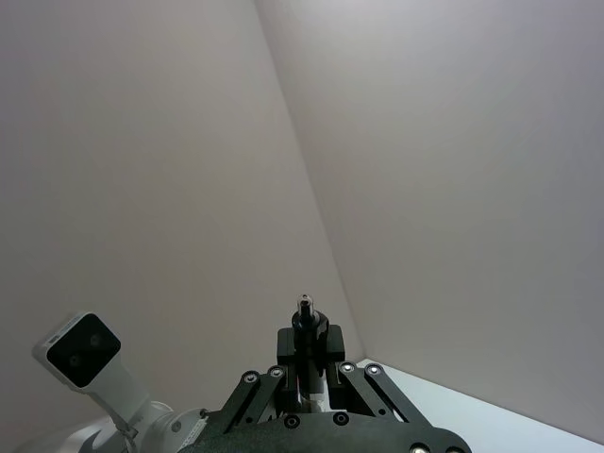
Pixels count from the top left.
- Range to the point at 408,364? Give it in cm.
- Around 81.4 cm.
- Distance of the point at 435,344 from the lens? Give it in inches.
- Around 28.1 in.
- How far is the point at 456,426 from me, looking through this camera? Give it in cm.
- Around 61.8 cm.
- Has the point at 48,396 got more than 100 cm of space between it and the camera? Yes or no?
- No.
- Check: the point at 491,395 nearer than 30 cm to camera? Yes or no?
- No.
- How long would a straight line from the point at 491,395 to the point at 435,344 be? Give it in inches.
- Around 4.8 in.
